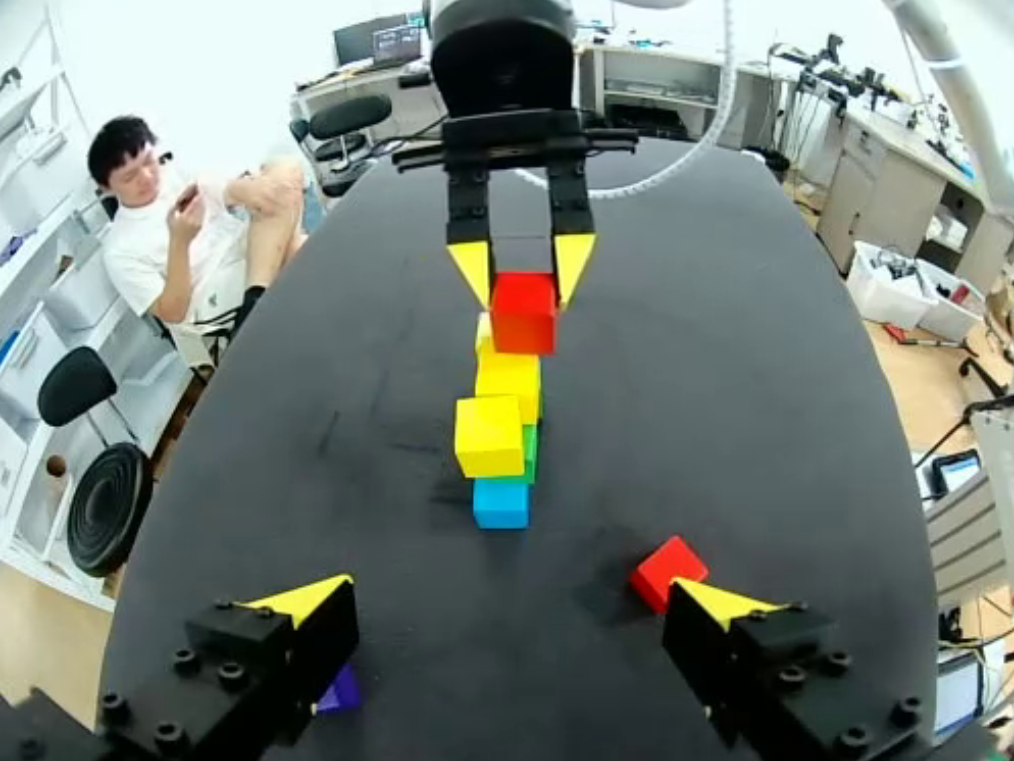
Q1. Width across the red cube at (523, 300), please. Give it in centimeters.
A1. 3.0cm

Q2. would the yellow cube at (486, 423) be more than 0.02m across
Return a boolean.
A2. true

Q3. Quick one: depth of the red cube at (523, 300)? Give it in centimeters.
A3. 19.8cm

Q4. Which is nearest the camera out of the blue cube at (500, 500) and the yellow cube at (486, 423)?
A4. the yellow cube

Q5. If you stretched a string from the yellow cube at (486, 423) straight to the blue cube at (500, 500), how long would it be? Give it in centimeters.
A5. 5.9cm

